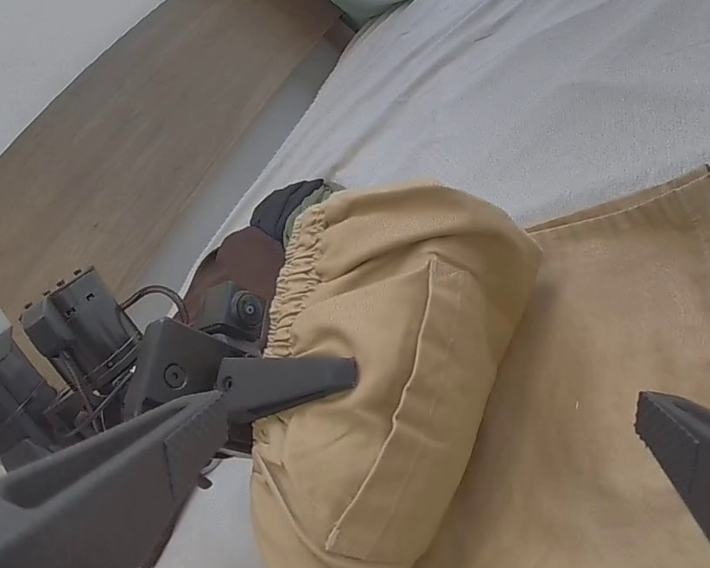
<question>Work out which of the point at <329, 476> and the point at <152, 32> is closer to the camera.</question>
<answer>point at <329, 476></answer>
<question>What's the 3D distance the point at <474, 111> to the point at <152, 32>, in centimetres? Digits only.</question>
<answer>94.6</answer>
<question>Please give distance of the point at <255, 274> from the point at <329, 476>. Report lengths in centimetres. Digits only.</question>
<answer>43.2</answer>
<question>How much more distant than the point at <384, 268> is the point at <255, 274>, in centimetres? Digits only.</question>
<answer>38.1</answer>
